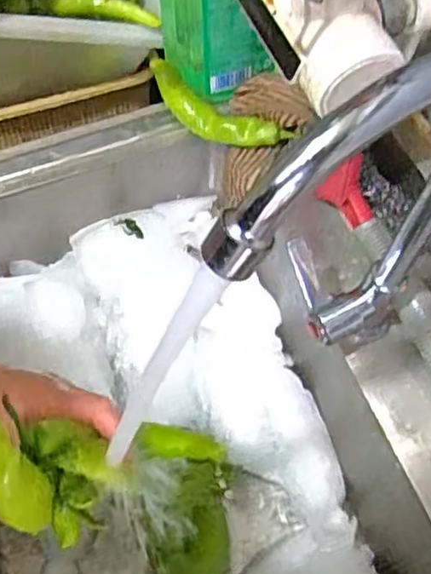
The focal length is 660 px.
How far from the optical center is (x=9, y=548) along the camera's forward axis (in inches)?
22.70

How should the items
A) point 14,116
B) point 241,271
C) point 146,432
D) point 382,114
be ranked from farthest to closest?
point 14,116 → point 146,432 → point 241,271 → point 382,114

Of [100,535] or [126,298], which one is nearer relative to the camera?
[100,535]

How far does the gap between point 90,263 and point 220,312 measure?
140 millimetres

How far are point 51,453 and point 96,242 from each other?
0.989ft

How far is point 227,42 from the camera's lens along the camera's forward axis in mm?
527

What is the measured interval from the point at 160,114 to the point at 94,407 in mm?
281

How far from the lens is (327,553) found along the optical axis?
57.6 centimetres

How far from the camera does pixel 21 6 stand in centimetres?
55.5

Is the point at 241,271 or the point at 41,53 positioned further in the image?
the point at 41,53

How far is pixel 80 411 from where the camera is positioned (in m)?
0.418

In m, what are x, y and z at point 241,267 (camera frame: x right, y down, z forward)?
(0.010, -0.008, 0.253)

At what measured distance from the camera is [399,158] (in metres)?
0.479

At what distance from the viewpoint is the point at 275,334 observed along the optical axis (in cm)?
63.1

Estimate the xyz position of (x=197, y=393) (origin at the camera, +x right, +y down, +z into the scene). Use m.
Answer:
(-0.017, 0.094, 0.608)

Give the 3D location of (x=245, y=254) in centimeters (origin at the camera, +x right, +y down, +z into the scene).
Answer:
(1.1, -1.3, 24.6)

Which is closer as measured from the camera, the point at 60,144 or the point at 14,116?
the point at 60,144

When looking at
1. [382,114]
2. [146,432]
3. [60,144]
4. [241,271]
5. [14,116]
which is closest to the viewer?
[382,114]

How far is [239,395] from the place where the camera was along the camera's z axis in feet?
2.047

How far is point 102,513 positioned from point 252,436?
145mm

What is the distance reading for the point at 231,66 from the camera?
0.553 m

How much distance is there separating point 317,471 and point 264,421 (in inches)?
2.33

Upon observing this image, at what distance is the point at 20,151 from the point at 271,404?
321 millimetres
